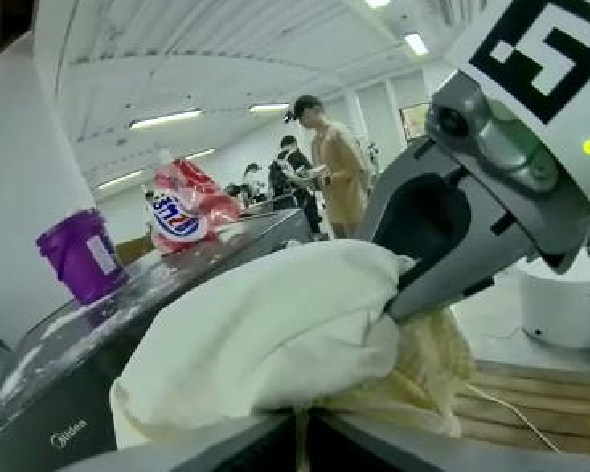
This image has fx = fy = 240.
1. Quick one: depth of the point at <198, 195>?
47.6 cm
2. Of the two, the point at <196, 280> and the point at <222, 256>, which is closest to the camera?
the point at <196, 280>
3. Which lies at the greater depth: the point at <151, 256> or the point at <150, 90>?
the point at <150, 90>
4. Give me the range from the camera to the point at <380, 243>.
15.1 cm
